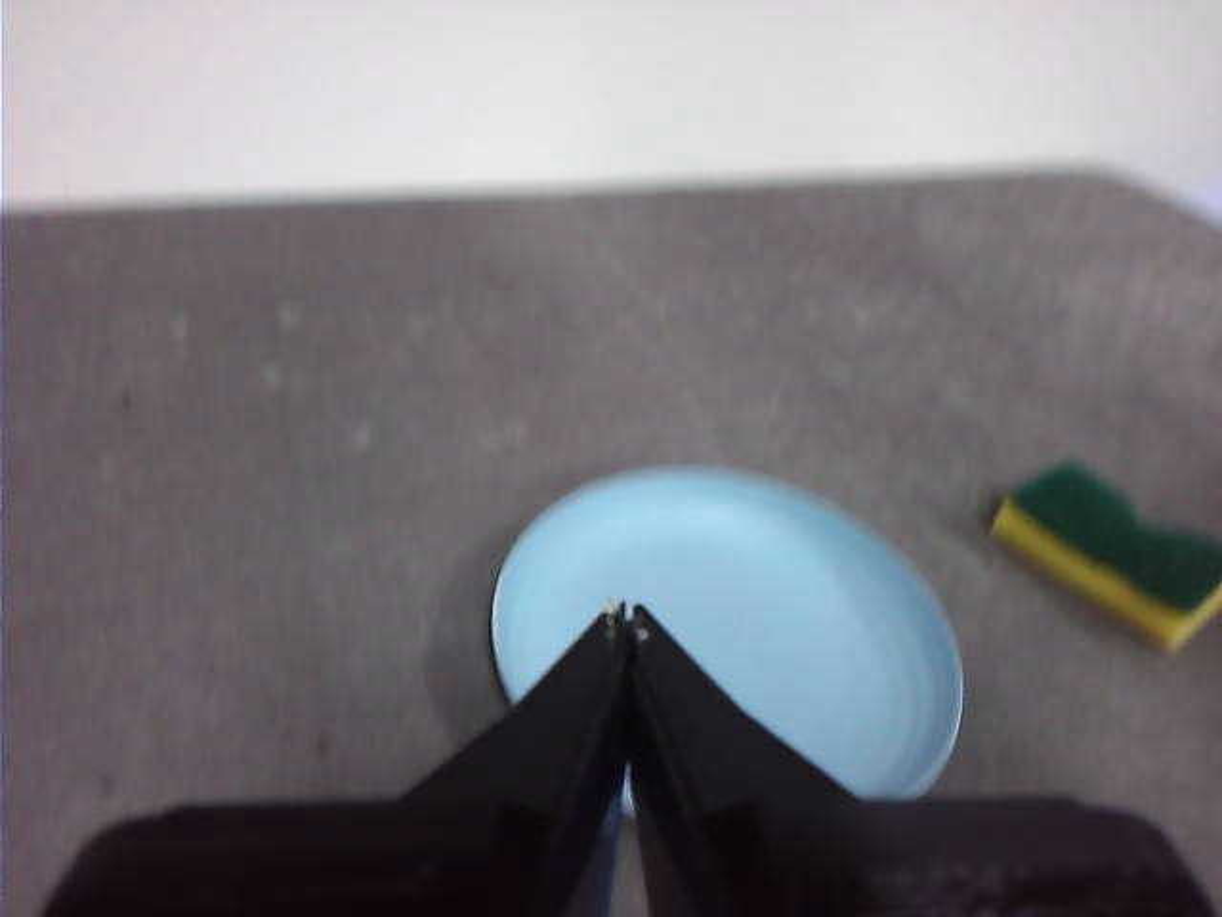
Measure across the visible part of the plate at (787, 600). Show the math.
Real span ≈ 20.6 cm
Edges: (511, 554), (960, 677)
Span in pixels = √((960 − 511)² + (677 − 554)²) = 466 px
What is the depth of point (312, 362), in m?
0.54
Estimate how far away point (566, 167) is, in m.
0.80
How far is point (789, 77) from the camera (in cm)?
83.2
